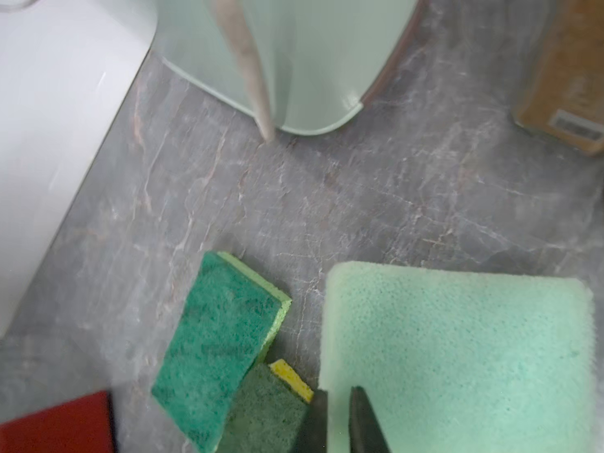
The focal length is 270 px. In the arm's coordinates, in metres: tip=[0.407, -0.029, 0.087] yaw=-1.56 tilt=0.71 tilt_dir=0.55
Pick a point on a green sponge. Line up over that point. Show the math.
Green sponge: pixel (234, 307)
Spot straight below the gripper: (348, 392)
Offset right in the image ~ -0.106 m
Offset up in the image ~ 0.020 m
Image right, in the arm's axes = (cos(yaw), sin(yaw)) = (cos(-1.56), sin(-1.56)) = (0.011, -1.000)
Image up, in the arm's axes = (-sin(yaw), cos(yaw)) = (1.000, 0.011)
Move = offset right * image right + offset up * image up = -0.106 * (0.011, -1.000) + 0.020 * (1.000, 0.011) = (0.019, 0.106) m
Goal = tip + move = (0.407, -0.029) + (0.019, 0.106) = (0.426, 0.077) m
Length of the move = sqrt(0.019**2 + 0.106**2) = 0.108 m
Lined up before the move (within 0.02 m)? 0.108 >= 0.02, so no
